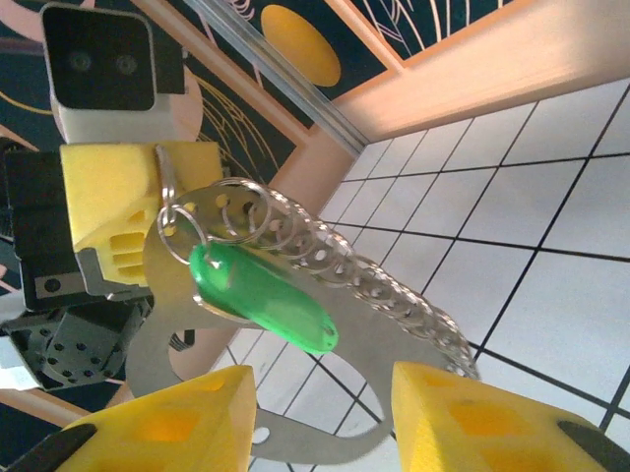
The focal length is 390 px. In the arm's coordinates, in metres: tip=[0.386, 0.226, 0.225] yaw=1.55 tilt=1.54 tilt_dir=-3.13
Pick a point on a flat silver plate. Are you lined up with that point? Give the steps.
Flat silver plate: pixel (157, 334)
Spot straight below the gripper: below the picture
Gap right in the picture ≈ -0.040 m
Gap up in the picture ≈ 0.025 m
Picture right, in the arm's axes = (cos(yaw), sin(yaw)) = (cos(1.55), sin(1.55)) = (0.021, 1.000)
Picture up, in the arm's axes = (-sin(yaw), cos(yaw)) = (-1.000, 0.021)
Move = gap right * picture right + gap up * picture up = -0.040 * (0.021, 1.000) + 0.025 * (-1.000, 0.021) = (-0.026, -0.039) m
New position = tip + move = (0.386, 0.226) + (-0.026, -0.039) = (0.360, 0.187) m
Length of the move = sqrt((-0.026)^2 + (-0.039)^2) = 0.047 m
Lined up (within 0.02 m)? 0.047 >= 0.02, so no
